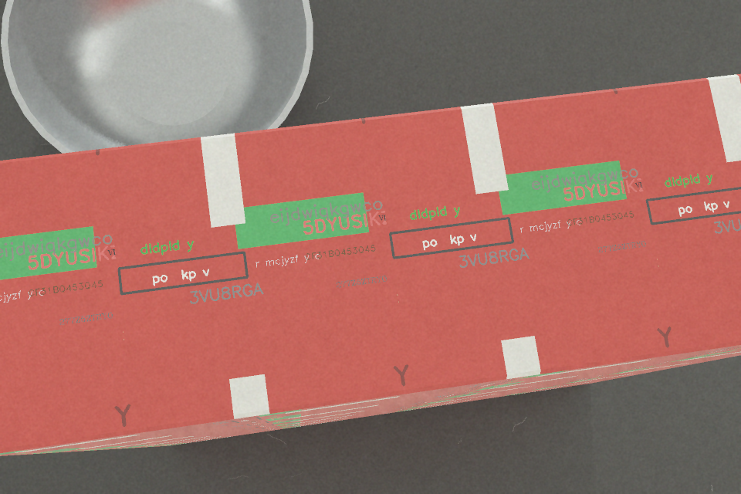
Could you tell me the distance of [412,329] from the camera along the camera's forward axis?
0.613 ft

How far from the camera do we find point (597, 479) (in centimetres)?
46.2

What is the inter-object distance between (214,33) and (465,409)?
225mm

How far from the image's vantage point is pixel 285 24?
0.465 metres

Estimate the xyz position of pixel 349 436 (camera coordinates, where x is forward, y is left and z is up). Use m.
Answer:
(0.458, 0.010, -0.090)

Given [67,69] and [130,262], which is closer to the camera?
[130,262]

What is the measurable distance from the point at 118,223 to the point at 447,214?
64 millimetres

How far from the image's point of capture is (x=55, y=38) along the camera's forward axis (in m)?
0.462

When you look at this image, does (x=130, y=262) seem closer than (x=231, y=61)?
Yes

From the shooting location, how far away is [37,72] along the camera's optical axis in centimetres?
44.9

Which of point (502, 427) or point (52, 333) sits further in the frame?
point (502, 427)

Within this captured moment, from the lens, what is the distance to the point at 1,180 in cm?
18.7

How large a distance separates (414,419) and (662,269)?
282mm

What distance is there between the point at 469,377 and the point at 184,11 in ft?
1.160

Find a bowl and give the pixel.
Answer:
(154, 67)

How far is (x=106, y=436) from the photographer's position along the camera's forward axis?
7.07 inches

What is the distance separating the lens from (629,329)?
0.190m

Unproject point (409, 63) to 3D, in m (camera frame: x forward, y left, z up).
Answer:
(0.497, -0.020, 0.095)
